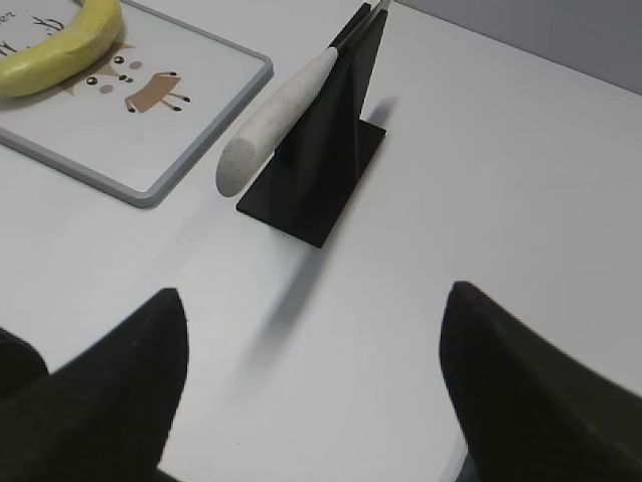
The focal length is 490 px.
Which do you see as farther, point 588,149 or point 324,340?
point 588,149

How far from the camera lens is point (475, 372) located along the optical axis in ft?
0.337

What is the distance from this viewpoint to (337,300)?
0.372 meters

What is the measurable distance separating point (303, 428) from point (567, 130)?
41.7 centimetres

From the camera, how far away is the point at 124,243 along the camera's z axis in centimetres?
37.3

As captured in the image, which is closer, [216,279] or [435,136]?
[216,279]

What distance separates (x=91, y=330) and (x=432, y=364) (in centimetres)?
23.4

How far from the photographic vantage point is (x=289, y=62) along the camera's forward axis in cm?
52.1

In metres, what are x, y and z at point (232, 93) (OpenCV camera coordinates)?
(-0.085, -0.143, 0.474)

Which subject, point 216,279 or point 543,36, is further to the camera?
point 543,36

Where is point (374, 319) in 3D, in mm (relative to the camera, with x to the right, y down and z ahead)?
(40, 58, 367)

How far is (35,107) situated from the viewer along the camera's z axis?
0.428m

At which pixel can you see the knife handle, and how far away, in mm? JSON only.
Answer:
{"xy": [272, 120], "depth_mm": 258}

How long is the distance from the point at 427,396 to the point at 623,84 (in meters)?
0.483

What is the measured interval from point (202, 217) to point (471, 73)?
357mm

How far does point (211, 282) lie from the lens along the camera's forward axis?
1.197 feet

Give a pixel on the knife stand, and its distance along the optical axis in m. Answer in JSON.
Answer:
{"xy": [326, 151], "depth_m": 0.393}

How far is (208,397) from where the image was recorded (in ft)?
1.049

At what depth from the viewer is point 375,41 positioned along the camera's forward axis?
39.3 centimetres
